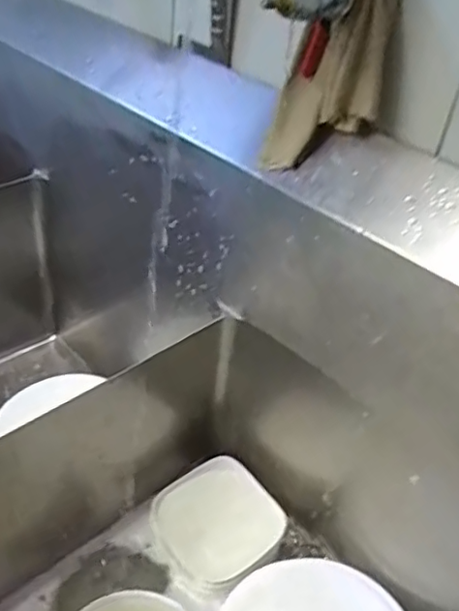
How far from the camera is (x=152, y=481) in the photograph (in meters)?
0.87

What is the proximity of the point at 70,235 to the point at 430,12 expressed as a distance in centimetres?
68.9

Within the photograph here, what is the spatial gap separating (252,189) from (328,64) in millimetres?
148

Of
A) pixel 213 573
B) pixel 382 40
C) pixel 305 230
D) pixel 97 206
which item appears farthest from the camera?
pixel 97 206

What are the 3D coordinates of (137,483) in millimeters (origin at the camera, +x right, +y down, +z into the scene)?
(-132, 255, 855)

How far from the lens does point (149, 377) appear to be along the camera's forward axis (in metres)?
0.72

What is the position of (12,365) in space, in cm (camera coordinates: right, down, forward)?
(-40.9, 11.4, 112.8)

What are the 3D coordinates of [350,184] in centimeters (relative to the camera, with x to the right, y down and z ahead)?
(12.1, -12.2, 61.0)

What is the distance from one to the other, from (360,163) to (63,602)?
0.62 metres

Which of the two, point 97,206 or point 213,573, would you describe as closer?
point 213,573

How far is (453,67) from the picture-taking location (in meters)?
0.55

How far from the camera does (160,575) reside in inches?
30.25

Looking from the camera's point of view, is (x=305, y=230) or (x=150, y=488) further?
(x=150, y=488)

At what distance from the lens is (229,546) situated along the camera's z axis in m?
0.77

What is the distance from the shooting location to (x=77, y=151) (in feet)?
2.95

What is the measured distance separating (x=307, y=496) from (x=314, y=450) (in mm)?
63

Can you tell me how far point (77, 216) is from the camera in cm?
100.2

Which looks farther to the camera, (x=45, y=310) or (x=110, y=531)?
(x=45, y=310)

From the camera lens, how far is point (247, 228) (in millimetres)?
695

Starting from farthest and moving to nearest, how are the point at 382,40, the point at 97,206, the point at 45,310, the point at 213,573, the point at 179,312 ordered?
1. the point at 45,310
2. the point at 97,206
3. the point at 179,312
4. the point at 213,573
5. the point at 382,40

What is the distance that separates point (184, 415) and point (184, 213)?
10.51 inches

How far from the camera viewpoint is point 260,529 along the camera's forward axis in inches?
30.86
